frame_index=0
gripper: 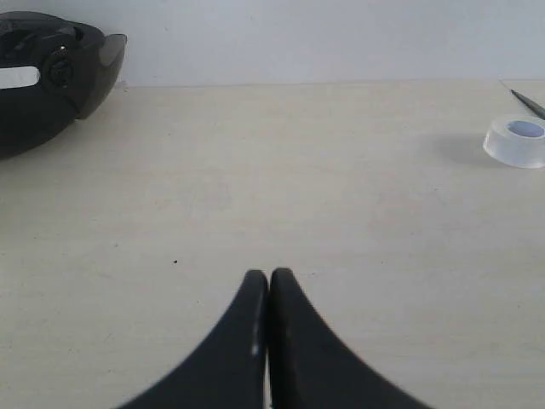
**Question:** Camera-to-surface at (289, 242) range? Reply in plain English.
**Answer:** The distance from the camera to the surface at (289, 242) is 37.9 centimetres.

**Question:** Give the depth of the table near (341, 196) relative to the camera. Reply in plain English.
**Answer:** The table near (341, 196) sits 43.4 centimetres from the camera.

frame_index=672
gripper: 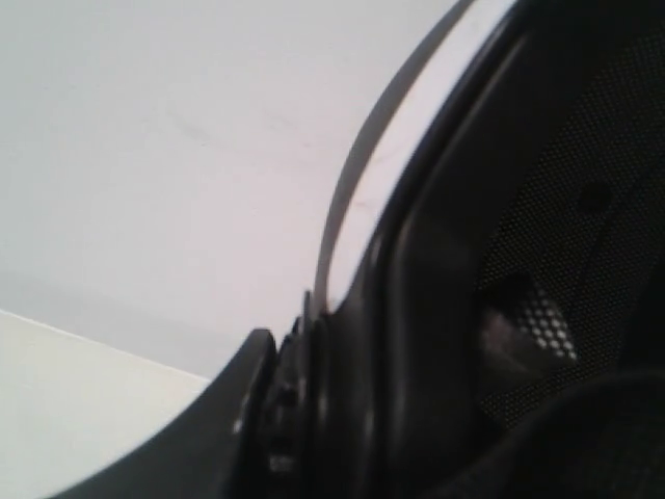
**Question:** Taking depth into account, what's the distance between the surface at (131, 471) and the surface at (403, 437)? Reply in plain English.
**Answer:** A string stretched from the surface at (131, 471) to the surface at (403, 437) would measure 3.9 centimetres.

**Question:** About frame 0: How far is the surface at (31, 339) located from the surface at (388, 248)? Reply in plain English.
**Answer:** As the crow flies, the surface at (31, 339) to the surface at (388, 248) is 28.9 centimetres.

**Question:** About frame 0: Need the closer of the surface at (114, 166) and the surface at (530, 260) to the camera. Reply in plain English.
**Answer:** Between the surface at (114, 166) and the surface at (530, 260), the lens is nearest to the surface at (530, 260).

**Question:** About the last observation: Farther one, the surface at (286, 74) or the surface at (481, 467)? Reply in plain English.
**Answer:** Of the surface at (286, 74) and the surface at (481, 467), the more distant from the viewpoint is the surface at (286, 74).

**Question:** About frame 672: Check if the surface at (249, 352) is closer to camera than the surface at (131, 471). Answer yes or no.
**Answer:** No.

